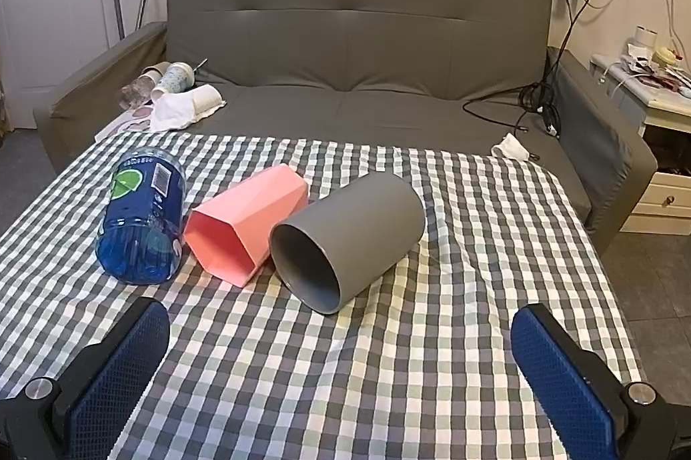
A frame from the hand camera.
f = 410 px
Depth check: is the blue printed cup at pixel (x=173, y=79) closer to or farther from the camera than the grey round cup at pixel (x=346, y=233) is? Answer closer or farther.
=> farther
With fingers that open to 10 centimetres, is the grey round cup at pixel (x=346, y=233) narrow enough for the gripper to close around it?
=> yep
In terms of the image's left and right, which way does the grey round cup at pixel (x=346, y=233) go to reach the blue printed cup at pixel (x=173, y=79)?
=> left
